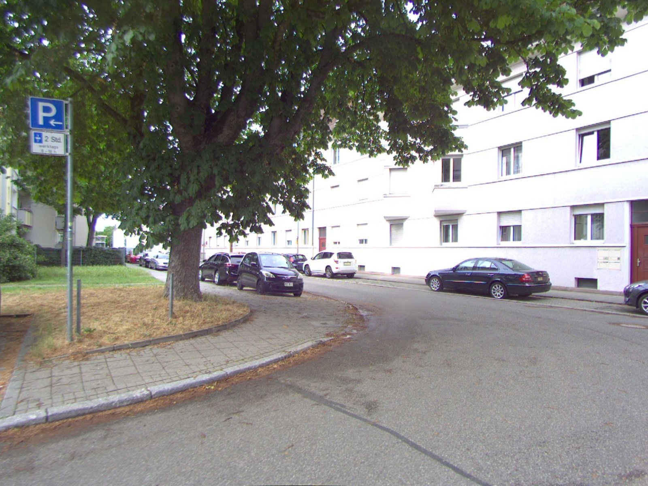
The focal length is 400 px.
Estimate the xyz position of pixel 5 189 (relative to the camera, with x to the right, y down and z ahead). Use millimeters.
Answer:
(-23054, -3733, 27612)

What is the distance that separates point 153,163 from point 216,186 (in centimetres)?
191

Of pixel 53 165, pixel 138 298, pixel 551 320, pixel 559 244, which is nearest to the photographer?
pixel 138 298

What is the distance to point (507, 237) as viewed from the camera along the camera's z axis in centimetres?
1923

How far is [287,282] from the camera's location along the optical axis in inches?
543

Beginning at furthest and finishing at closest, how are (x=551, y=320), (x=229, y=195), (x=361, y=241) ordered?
1. (x=361, y=241)
2. (x=551, y=320)
3. (x=229, y=195)

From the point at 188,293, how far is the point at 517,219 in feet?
51.8

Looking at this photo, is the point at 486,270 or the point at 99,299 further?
the point at 486,270

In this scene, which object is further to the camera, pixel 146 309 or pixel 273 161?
pixel 273 161

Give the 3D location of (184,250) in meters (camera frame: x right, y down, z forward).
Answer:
(-3.02, 0.17, 8.44)

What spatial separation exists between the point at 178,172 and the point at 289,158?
3836 mm

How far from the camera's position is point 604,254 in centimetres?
1576

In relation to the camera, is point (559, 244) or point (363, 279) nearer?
point (559, 244)

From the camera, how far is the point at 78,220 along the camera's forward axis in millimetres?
46275

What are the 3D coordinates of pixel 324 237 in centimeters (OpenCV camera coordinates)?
(-3, -44, 3170)

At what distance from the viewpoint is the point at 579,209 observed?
16681 millimetres

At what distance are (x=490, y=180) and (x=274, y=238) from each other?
79.0 feet

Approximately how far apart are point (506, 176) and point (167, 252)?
1623 cm

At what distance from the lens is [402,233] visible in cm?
2457

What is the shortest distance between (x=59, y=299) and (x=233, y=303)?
12.8ft

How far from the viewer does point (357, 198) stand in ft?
92.9

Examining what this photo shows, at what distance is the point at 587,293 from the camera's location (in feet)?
49.1

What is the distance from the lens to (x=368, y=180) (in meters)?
27.4
